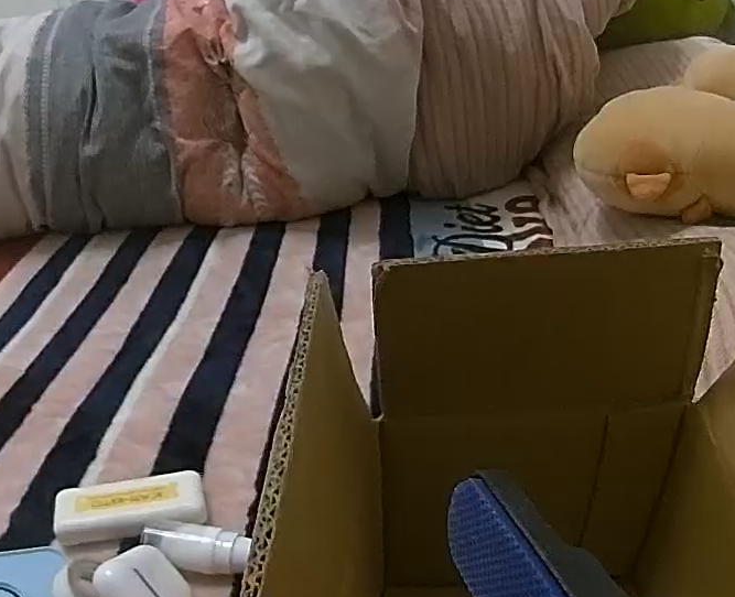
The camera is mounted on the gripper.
(1) Which is more close to camera, the surface at x=638, y=282 or the surface at x=40, y=510?
Solution: The surface at x=638, y=282
(2) How far does the surface at x=159, y=465 lie from the point of view of this shot? Round it.
Solution: Approx. 39 centimetres
(3) Estimate the camera's range to the surface at x=34, y=215. Round it.
Solution: Approx. 65 centimetres
(4) am i right that the surface at x=708, y=68 is further from camera than the surface at x=473, y=381
Solution: Yep
(5) Camera distance of the surface at x=498, y=464? Round it.
Solution: Approx. 27 centimetres
(6) Tell me how far it is between the surface at x=34, y=215 and the surface at x=638, y=282. Round it.
Solution: Approx. 62 centimetres
